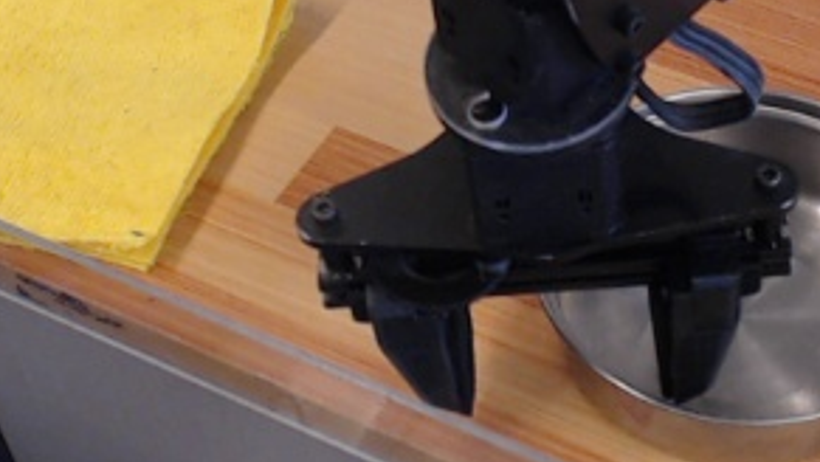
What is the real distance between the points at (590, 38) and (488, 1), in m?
0.019
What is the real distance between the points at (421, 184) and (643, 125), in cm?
4.8
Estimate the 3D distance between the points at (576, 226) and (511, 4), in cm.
7.1
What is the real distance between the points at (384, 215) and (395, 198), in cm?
0.5
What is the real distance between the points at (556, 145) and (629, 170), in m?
0.053
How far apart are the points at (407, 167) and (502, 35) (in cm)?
7.3
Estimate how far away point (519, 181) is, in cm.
32.6
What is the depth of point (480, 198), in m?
0.329
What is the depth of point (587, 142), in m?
0.306
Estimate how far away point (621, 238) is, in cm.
34.3
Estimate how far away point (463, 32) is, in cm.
30.2
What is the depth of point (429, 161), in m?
0.357
